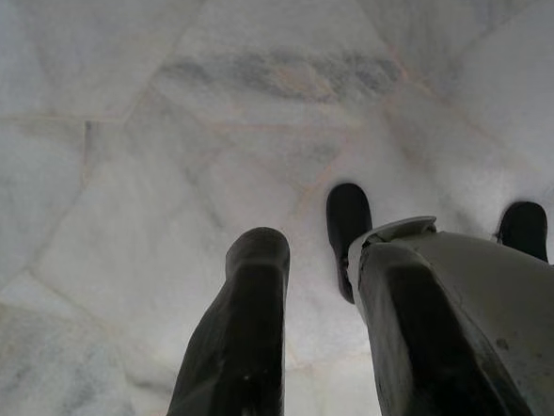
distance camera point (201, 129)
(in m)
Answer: 0.644 metres
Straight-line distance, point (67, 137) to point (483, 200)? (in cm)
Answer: 71.0 centimetres
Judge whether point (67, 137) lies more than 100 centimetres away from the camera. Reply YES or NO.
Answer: NO
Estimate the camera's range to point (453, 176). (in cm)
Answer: 61.5 centimetres
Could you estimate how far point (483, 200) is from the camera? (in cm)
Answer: 61.4 centimetres
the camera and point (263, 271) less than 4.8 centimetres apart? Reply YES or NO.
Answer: NO
